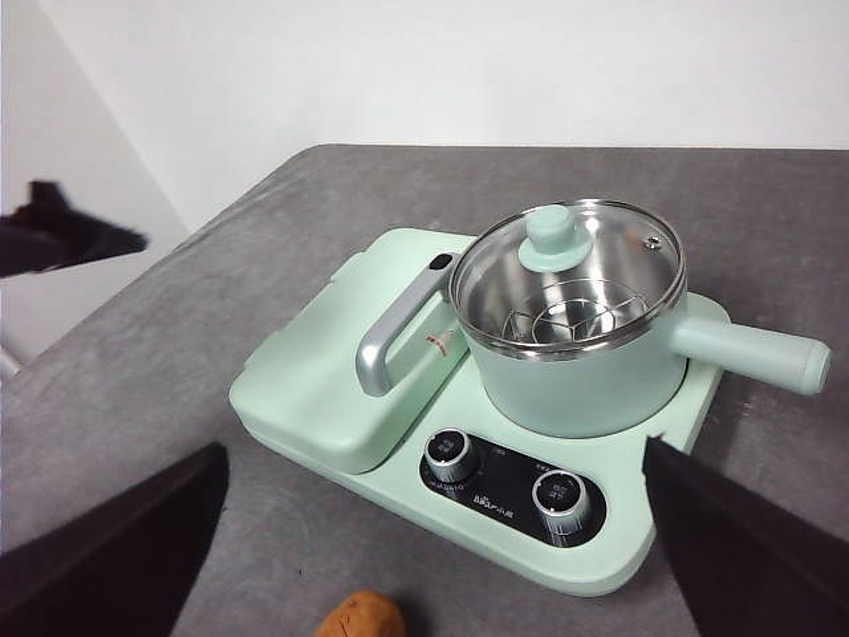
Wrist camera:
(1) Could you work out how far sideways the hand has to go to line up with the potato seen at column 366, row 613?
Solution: 0.043 metres to the left or so.
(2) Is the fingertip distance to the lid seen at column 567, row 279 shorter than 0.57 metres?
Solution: yes
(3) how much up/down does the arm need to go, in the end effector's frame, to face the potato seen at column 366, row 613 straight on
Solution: You need 0.235 metres down.
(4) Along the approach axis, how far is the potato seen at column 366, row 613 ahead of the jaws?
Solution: 0.177 metres forward.
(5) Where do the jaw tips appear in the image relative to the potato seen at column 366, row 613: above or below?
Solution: The jaw tips appear above the potato seen at column 366, row 613 in the image.
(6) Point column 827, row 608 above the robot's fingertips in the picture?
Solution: No.
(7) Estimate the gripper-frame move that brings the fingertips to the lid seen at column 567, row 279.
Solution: It's 0.089 metres to the right, 0.050 metres down and 0.281 metres forward in the gripper's frame.
